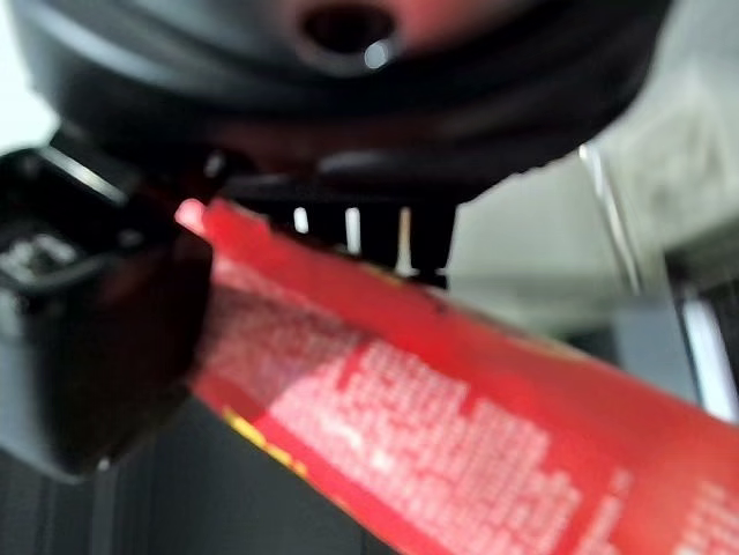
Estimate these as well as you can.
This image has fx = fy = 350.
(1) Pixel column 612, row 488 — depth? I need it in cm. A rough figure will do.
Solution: The camera is 8 cm from pixel column 612, row 488.
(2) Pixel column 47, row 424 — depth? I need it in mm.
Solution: That's 76 mm.
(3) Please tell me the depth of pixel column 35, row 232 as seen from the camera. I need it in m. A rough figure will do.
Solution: 0.07 m from the camera.
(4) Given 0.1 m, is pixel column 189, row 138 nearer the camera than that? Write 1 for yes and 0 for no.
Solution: 1
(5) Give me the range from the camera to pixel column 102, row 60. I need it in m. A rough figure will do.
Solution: Looks like 0.05 m.
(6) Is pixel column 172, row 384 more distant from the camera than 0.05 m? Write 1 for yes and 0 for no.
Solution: 1
